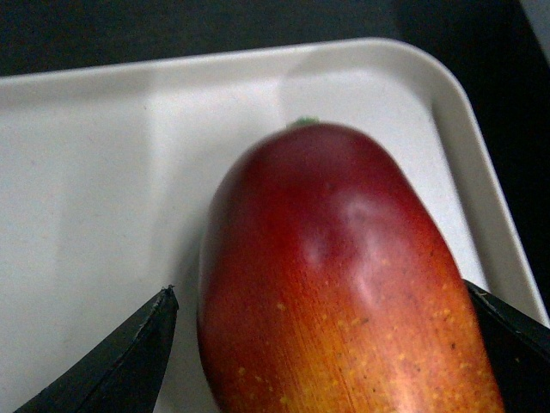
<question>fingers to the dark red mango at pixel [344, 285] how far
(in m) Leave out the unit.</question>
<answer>0.036</answer>
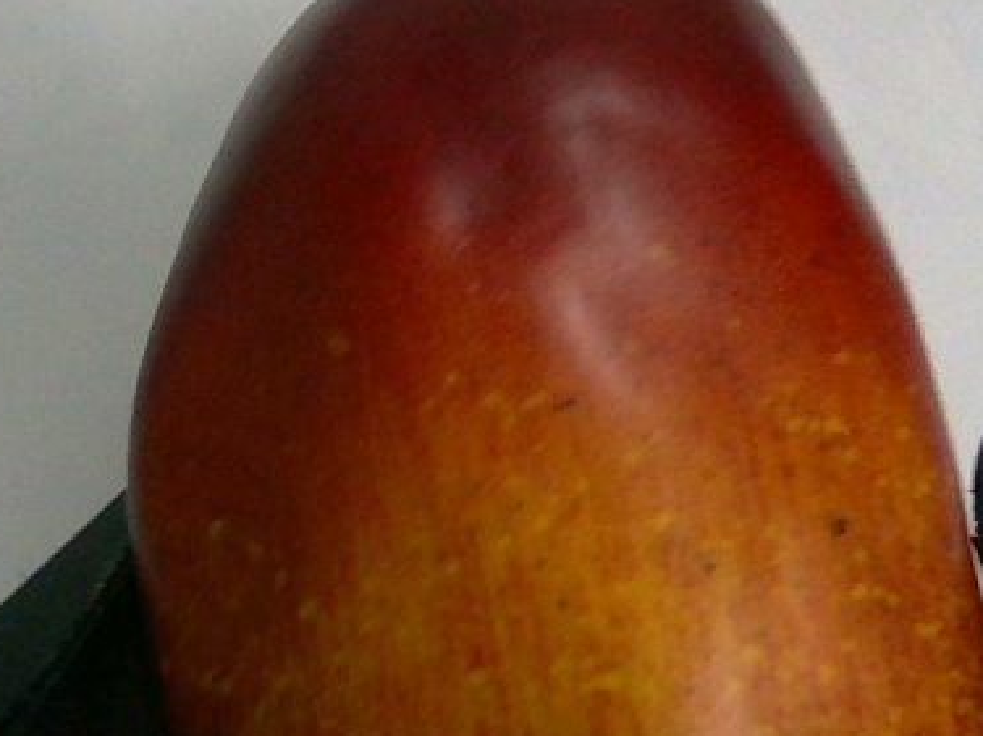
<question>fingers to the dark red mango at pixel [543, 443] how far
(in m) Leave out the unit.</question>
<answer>0.038</answer>
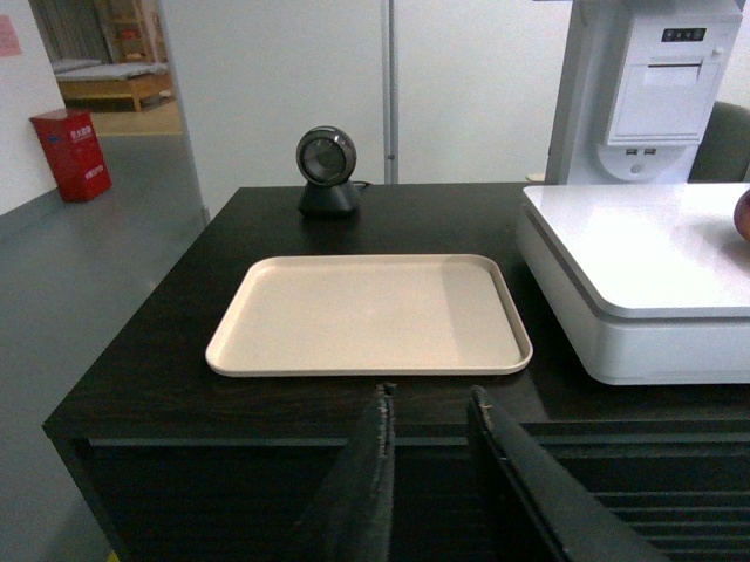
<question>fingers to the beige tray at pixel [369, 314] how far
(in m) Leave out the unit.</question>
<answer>0.409</answer>
